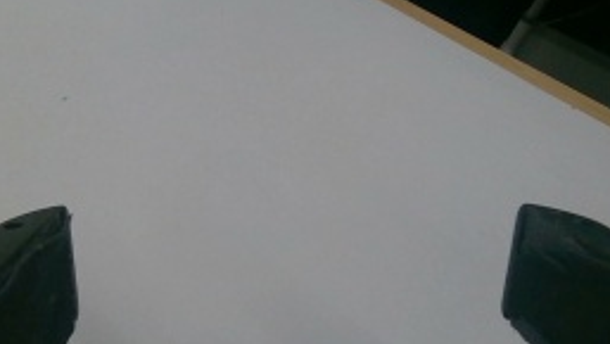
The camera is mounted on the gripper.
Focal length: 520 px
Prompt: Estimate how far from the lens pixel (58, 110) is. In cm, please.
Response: 21.1 centimetres

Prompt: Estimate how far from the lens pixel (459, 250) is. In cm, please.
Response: 23.1 centimetres

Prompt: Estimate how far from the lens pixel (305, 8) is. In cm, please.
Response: 38.0 centimetres

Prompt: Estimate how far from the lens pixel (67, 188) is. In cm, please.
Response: 18.2 centimetres

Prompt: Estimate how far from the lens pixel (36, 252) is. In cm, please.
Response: 7.3 centimetres

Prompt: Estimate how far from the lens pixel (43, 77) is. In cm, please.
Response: 22.5 centimetres

